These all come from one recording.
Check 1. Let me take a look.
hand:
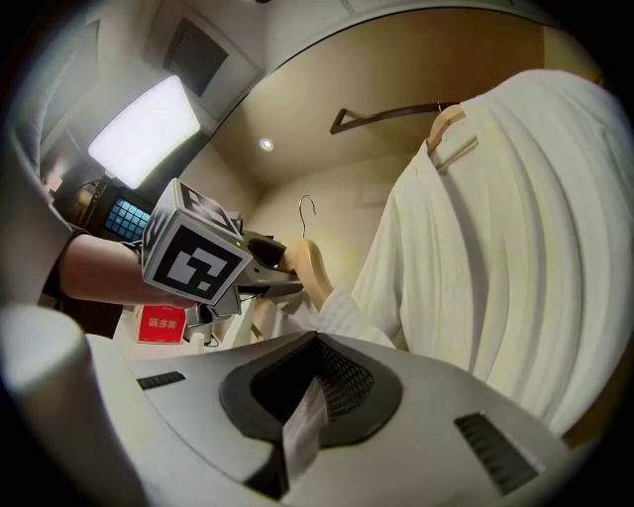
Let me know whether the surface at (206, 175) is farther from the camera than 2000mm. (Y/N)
N
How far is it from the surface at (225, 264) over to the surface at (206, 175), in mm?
1114mm
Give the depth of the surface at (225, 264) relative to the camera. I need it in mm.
99mm
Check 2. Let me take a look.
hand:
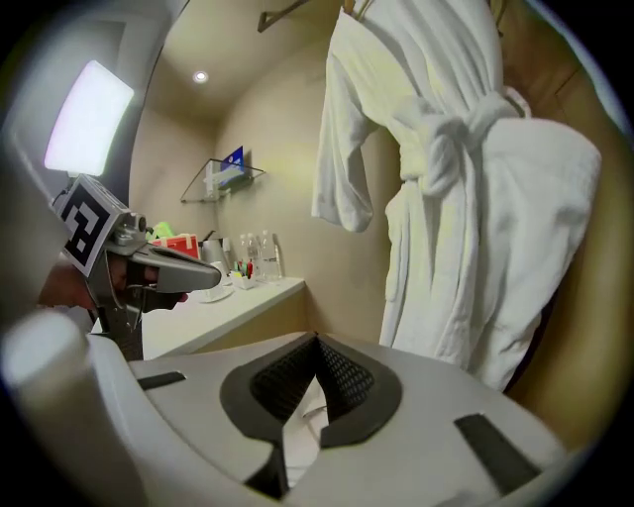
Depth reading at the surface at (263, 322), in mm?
440mm
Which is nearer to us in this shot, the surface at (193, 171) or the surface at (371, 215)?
The surface at (371, 215)
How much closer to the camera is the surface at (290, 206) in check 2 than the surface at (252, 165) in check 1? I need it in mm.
347mm
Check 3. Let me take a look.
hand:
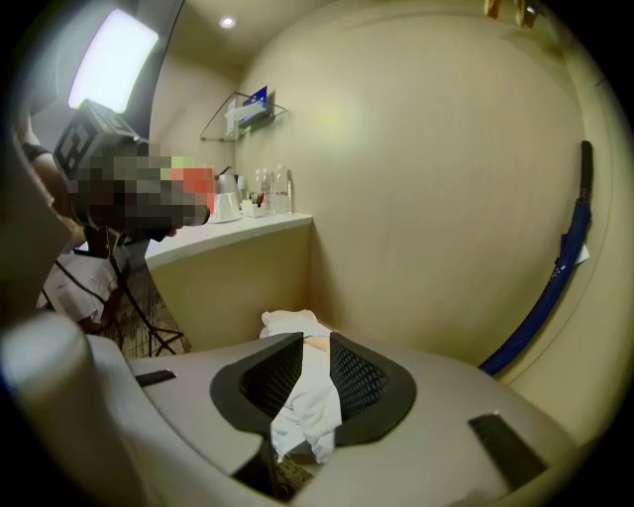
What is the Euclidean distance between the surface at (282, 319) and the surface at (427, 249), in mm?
521mm
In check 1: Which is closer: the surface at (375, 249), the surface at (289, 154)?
The surface at (375, 249)
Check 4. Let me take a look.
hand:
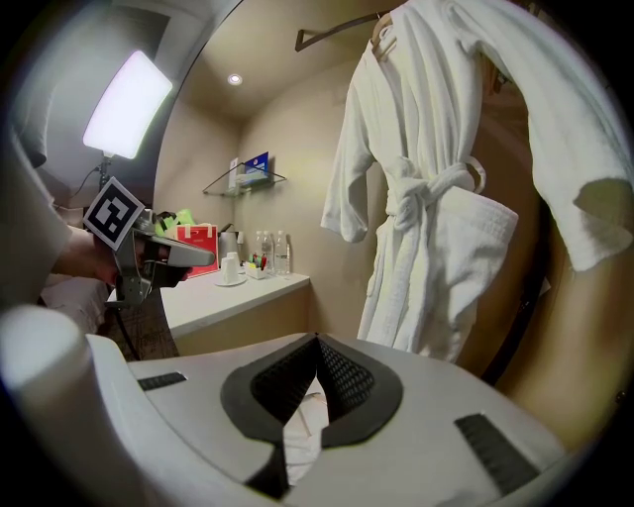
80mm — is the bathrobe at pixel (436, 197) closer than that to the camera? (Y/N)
N
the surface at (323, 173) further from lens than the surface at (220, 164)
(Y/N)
N
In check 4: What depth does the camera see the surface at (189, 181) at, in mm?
749mm
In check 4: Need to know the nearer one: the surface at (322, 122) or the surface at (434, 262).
The surface at (434, 262)
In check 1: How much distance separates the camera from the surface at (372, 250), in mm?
325mm
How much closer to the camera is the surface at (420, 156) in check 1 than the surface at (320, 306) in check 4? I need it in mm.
429mm
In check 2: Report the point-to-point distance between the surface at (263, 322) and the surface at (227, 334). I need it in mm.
123mm
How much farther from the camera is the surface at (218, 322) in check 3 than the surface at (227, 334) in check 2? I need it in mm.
63mm
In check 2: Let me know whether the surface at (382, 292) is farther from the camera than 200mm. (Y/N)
Y
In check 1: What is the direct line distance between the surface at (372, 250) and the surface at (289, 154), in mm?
807mm
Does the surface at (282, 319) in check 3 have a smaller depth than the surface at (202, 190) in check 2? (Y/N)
Y
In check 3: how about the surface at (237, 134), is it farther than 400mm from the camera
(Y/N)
Y
